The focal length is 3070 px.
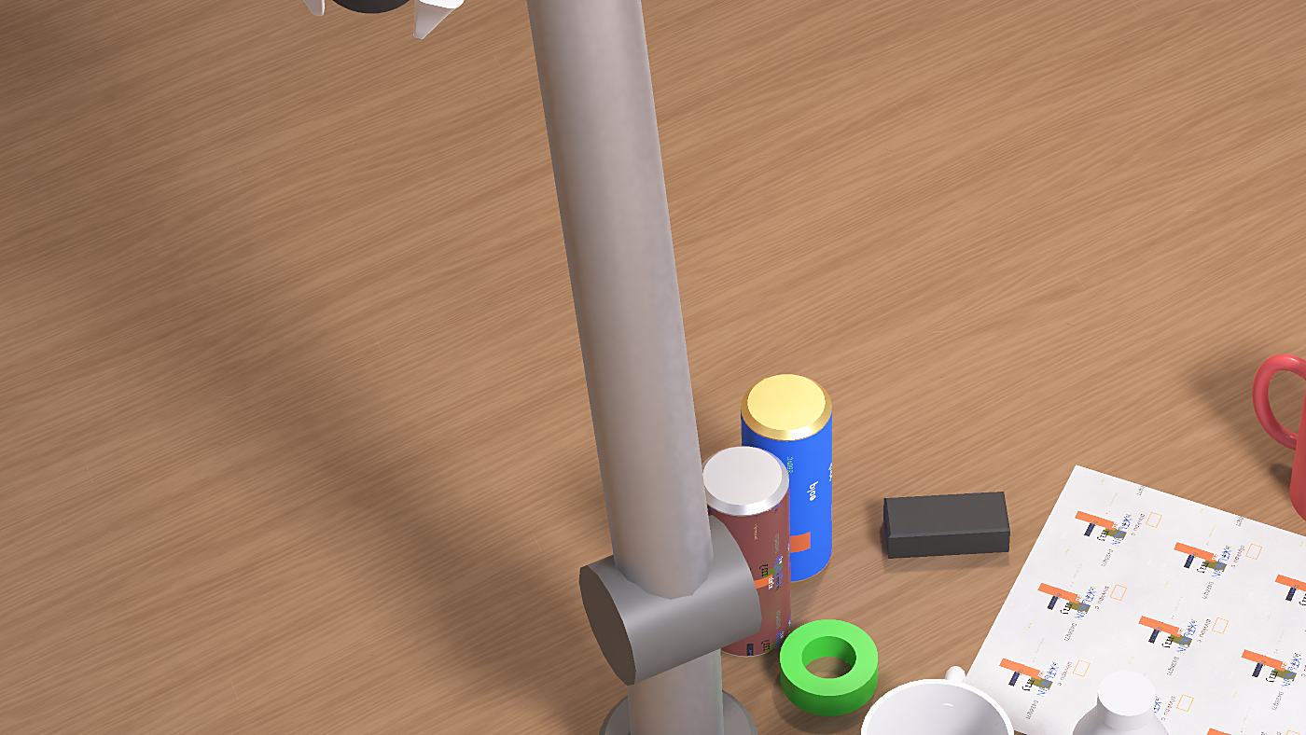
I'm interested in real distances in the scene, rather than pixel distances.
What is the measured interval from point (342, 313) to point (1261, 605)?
0.631 meters

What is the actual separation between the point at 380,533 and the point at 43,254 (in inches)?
14.18

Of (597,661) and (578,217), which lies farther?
(597,661)

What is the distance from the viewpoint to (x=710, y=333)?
6.610 feet

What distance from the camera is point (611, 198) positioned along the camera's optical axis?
4.798 ft

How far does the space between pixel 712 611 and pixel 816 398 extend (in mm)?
204

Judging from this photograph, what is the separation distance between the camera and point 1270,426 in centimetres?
189.2

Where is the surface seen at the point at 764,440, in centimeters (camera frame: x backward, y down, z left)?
(-177.2, 4.2, -6.4)

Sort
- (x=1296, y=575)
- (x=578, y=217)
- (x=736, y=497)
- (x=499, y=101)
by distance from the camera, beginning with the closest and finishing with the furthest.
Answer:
(x=578, y=217) < (x=736, y=497) < (x=1296, y=575) < (x=499, y=101)

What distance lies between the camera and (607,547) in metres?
1.888

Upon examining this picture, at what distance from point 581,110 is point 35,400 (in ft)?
2.253

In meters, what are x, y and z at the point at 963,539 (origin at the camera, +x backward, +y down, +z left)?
(-1.860, 0.104, -0.188)

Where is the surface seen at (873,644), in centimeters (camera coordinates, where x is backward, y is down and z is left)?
(-180.1, 16.3, -12.9)

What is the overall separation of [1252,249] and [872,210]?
0.255 metres

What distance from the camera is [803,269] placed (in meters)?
2.054

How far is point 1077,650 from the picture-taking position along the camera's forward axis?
1816 mm

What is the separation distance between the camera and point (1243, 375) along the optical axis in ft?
6.459

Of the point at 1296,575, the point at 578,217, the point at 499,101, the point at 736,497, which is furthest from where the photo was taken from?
the point at 499,101

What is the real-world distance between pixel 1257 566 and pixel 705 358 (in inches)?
15.03

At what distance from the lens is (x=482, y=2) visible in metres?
2.267

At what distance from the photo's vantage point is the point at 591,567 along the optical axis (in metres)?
1.632

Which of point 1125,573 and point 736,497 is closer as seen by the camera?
point 736,497
